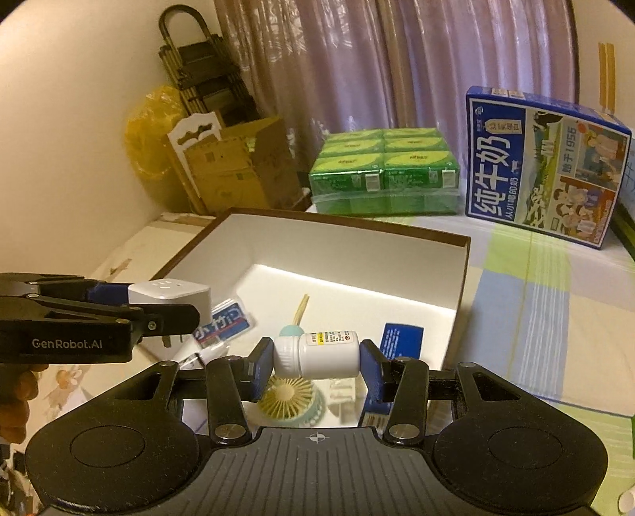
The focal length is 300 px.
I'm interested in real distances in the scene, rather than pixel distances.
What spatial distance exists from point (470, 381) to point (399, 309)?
30.6 centimetres

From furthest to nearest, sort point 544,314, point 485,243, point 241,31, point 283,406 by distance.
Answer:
point 241,31 → point 485,243 → point 544,314 → point 283,406

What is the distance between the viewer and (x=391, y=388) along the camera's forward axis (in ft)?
0.31

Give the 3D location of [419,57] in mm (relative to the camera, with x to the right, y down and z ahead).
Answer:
(454, -968, 1010)

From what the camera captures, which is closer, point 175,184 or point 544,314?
point 544,314

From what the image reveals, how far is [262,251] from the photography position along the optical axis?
1.530ft

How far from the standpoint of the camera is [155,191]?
1422 millimetres

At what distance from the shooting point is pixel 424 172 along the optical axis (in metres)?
0.45

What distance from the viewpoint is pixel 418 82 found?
1103 millimetres

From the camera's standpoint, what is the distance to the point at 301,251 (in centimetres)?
41.9

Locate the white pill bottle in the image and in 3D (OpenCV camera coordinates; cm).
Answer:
[318, 353], at (0.0, 3.7, 13.4)

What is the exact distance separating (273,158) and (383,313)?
0.96 meters

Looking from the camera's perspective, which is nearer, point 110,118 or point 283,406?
point 283,406

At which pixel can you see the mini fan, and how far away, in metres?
(287, 397), 0.278 metres

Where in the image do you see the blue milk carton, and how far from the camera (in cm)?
(544, 171), 34.0 cm

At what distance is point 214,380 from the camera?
81 mm

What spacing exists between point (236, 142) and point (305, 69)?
0.74 m

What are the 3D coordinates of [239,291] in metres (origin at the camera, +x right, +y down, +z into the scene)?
(-0.125, 0.028, 0.462)

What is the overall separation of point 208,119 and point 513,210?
1.42 meters

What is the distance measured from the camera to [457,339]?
0.32 metres
